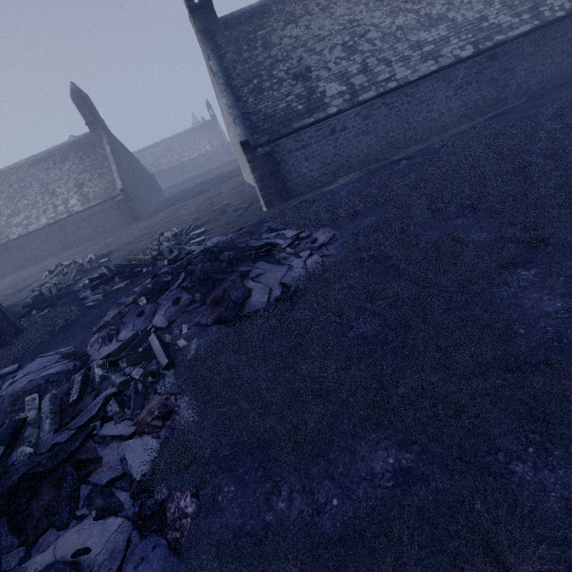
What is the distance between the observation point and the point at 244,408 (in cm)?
409

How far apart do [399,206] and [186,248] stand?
819 centimetres

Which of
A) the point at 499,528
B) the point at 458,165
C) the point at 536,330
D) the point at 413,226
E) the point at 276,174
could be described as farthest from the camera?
the point at 276,174

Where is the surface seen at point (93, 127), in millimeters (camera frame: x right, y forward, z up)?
(-19551, 29031, 16103)

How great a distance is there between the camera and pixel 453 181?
798 cm

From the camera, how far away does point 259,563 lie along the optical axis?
265 centimetres

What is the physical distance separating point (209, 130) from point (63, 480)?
7877cm

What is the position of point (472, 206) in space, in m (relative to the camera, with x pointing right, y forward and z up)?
(4.68, 7.18, 1.98)

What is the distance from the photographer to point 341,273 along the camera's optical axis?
251 inches

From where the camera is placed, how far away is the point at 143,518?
345cm

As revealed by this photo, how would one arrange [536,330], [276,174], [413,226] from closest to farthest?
[536,330], [413,226], [276,174]

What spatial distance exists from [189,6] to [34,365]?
18.1 metres

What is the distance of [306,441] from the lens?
342cm

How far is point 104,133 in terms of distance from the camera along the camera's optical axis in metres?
29.3

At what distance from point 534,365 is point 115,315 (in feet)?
31.4

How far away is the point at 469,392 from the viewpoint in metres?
3.08

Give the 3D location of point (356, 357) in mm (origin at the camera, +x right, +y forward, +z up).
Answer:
(1042, 4246, -1055)

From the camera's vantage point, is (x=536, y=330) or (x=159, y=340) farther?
(x=159, y=340)

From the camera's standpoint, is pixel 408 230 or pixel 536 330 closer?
pixel 536 330

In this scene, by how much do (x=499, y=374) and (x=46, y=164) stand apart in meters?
39.6

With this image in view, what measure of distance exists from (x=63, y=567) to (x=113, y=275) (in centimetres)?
1096

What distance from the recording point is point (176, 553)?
10.4ft

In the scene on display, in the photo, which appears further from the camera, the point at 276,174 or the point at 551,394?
the point at 276,174
